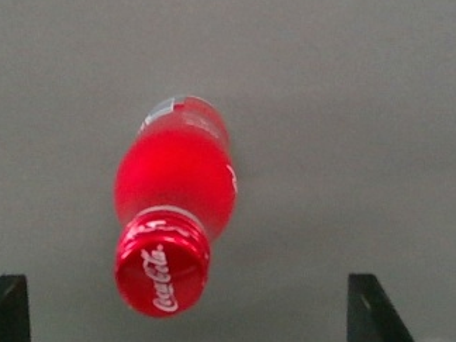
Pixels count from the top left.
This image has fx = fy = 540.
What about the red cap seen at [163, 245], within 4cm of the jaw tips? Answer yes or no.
Yes

